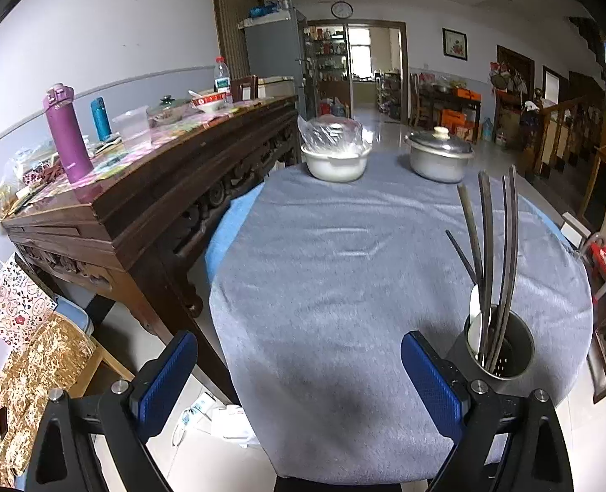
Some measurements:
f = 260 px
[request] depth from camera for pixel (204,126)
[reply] About 46.3 cm.
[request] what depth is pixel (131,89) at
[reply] About 109.5 cm.
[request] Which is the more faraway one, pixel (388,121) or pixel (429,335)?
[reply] That's pixel (388,121).
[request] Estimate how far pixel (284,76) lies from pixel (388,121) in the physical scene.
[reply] ~284.5 cm
